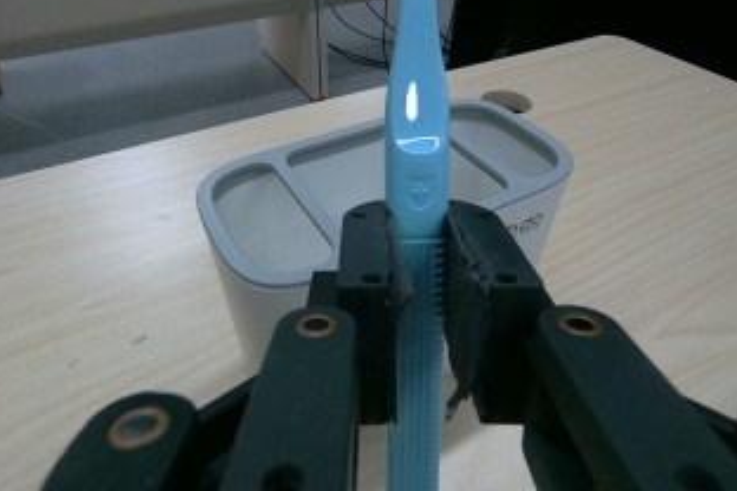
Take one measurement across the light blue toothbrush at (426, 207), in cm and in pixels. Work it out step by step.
Actual size ≈ 1.0 cm
Opposite edges: (390, 207), (447, 207)
Apparent size = 447 - 390 = 57 px
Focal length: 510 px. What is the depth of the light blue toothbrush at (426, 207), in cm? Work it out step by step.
Distance = focal length · actual size / apparent size = 510 · 1.0 / 57 = 8.9 cm
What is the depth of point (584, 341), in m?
0.07
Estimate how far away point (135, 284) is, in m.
0.30
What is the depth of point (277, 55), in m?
2.04
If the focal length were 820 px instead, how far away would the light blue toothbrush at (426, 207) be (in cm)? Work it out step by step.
Distance = focal length · actual size / apparent size = 820 · 1.0 / 57 = 14.4 cm
